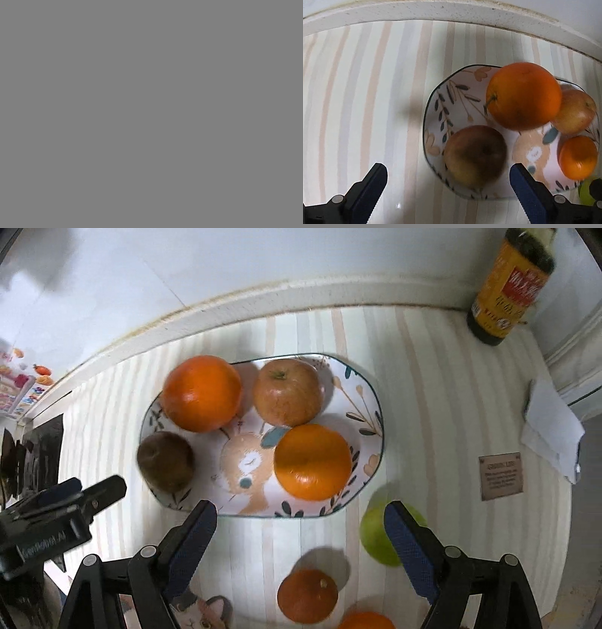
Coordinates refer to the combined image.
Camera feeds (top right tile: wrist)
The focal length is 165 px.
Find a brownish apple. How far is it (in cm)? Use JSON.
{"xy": [475, 154], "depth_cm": 13.4}
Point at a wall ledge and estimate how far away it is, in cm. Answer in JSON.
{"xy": [435, 7], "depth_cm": 19.3}
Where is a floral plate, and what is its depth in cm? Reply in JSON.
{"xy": [446, 102], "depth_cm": 18.7}
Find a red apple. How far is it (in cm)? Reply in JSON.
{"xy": [575, 112], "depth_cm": 14.9}
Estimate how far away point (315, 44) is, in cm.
20.6
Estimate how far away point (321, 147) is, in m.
0.187
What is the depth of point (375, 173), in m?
0.089
